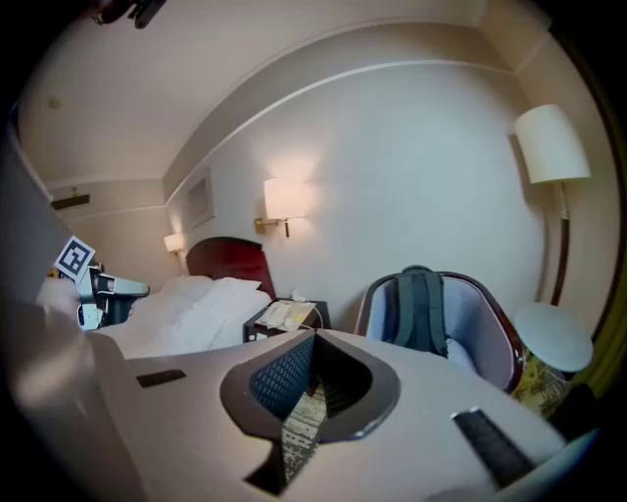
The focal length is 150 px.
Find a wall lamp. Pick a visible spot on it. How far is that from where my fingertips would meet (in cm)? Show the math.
Where the fingertips would meet: pixel (306, 324), depth ≈ 10.7 cm
Wall lamp: pixel (284, 197), depth ≈ 83.7 cm
Ahead = object depth − fingertip depth = 83.7 − 10.7 = 73.0 cm
Right of the fingertips ≈ -17.5 cm
Down from the fingertips ≈ -39.4 cm
Total distance = √(ahead² + right² + down²) = √(73.0² + (-17.5)² + (-39.4)²) = 84.8 cm
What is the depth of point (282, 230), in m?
1.152
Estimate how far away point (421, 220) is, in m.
0.745
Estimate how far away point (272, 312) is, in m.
0.996
